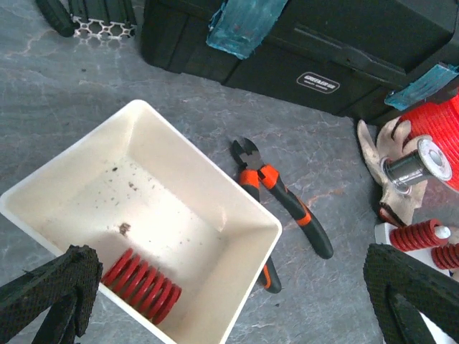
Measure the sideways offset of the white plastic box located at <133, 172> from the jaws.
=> Left by 9.3 cm.
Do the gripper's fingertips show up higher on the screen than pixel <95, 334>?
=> Yes.
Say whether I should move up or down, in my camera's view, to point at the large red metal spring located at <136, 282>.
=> Down.
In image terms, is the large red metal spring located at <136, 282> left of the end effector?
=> Yes.
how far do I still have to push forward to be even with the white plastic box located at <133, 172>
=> 15.4 cm.
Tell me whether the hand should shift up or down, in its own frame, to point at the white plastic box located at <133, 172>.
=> Down.
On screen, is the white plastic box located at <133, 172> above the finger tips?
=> Yes.
